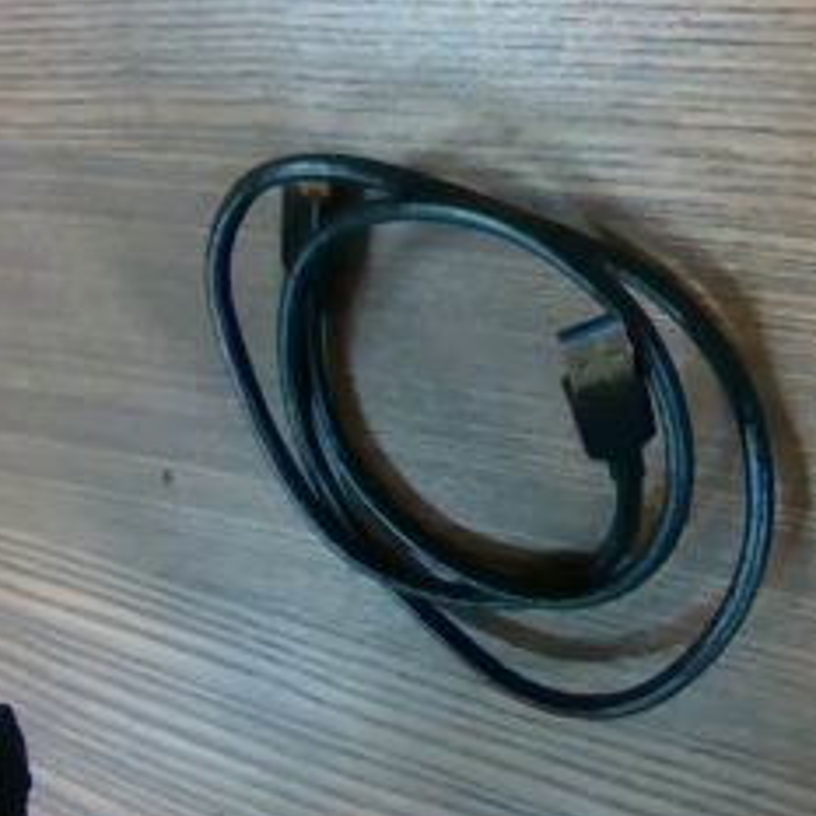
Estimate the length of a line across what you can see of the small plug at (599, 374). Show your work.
True span ≈ 3.1 cm
Edges: (582, 322), (631, 469)
Apparent span = √((631 − 582)² + (469 − 322)²) = 155 px
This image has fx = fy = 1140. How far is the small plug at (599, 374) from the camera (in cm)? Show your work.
Distance = focal length × true span ÷ apparent span = 1140 × 3.1 ÷ 155 = 22.8 cm
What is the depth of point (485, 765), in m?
0.29
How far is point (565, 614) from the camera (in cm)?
26.5
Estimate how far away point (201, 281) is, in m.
0.28
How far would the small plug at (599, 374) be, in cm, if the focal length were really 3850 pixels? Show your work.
Distance = focal length × true span ÷ apparent span = 3850 × 3.1 ÷ 155 = 77.0 cm
